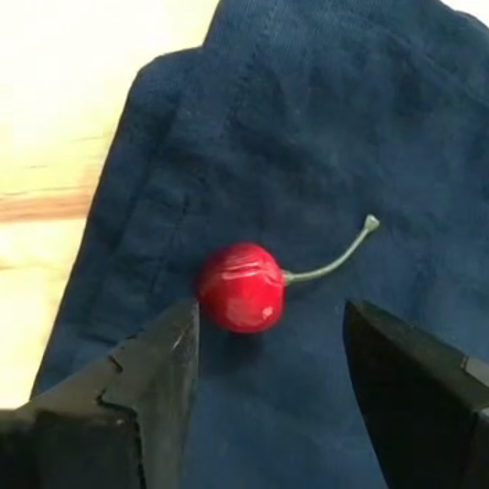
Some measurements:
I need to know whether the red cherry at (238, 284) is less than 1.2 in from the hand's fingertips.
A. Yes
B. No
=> A. Yes
